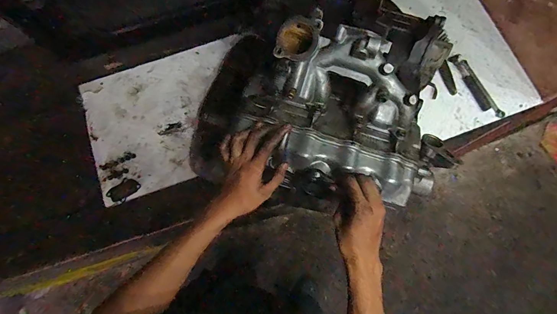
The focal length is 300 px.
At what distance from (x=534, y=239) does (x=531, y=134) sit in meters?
0.537

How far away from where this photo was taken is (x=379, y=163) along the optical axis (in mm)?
485

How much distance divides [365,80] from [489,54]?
588 millimetres

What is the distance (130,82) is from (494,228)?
5.689ft

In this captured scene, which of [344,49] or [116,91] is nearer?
[344,49]

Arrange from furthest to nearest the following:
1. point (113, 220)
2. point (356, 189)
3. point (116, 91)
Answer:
point (116, 91) > point (113, 220) > point (356, 189)

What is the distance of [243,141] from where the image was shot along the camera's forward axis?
0.471 metres

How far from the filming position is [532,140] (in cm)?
140.1

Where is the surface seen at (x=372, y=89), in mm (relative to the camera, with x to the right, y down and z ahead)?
(151, -108, 483)

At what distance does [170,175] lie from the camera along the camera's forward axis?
2.548 feet

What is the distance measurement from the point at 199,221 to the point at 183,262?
6.2 centimetres

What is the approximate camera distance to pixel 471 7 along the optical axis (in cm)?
87.5

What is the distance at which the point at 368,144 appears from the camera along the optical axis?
490 mm

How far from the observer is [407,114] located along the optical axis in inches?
19.20

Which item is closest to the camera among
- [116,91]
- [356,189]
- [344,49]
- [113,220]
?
[356,189]

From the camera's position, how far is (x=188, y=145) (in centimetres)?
78.5

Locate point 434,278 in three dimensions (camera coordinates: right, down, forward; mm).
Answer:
(681, 532, 1322)

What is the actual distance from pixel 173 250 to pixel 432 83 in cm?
75.1

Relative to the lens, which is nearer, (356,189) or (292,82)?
(356,189)

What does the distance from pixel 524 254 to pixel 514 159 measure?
1.444ft

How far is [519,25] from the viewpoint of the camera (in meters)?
0.814

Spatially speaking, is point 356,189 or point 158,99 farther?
point 158,99

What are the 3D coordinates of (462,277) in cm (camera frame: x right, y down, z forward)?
(82.2, 53.8, 135.0)
